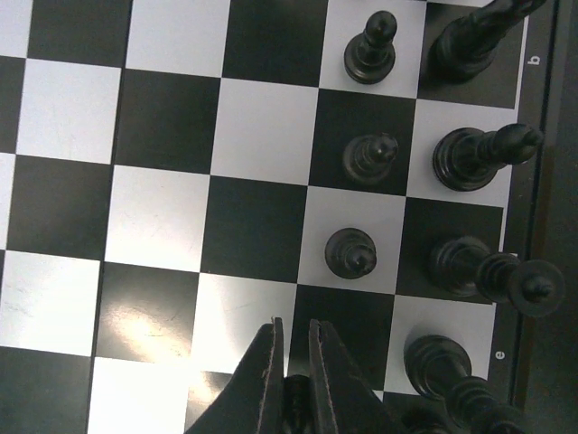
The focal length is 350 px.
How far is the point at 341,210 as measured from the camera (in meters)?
0.113

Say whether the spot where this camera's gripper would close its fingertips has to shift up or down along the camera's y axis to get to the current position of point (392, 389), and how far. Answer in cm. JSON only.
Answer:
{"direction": "down", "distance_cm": 2.2}

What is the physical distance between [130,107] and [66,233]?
46 mm

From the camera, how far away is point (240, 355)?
0.373ft

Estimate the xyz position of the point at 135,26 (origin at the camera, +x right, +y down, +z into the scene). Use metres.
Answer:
(-0.049, -0.062, 0.113)

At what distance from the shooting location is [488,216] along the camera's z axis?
112 millimetres

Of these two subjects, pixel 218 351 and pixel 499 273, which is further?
pixel 218 351

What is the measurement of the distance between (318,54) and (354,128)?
2.6 cm

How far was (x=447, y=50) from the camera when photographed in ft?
0.353

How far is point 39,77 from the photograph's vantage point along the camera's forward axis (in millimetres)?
114

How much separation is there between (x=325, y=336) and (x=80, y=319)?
0.084 meters

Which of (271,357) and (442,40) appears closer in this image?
(271,357)

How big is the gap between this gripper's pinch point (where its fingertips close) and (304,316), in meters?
0.018

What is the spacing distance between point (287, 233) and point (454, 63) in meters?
0.073

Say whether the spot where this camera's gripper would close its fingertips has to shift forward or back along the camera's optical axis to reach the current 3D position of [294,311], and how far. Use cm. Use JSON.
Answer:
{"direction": "forward", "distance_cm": 1.8}

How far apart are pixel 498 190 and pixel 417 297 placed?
0.043 meters

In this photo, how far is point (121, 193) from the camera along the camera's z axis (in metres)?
0.114

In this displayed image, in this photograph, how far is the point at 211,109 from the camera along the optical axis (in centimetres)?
11.3

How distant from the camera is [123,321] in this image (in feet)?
0.375

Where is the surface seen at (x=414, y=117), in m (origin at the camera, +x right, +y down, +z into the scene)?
(0.041, -0.032, 0.112)

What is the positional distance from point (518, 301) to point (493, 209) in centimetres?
4.5

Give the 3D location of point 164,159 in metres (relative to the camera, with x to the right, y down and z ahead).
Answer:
(-0.039, -0.019, 0.114)

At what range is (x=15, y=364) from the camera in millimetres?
115

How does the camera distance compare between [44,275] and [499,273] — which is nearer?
[499,273]

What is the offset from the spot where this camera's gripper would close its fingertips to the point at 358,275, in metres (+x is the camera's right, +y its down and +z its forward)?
(0.018, -0.017, 0.006)
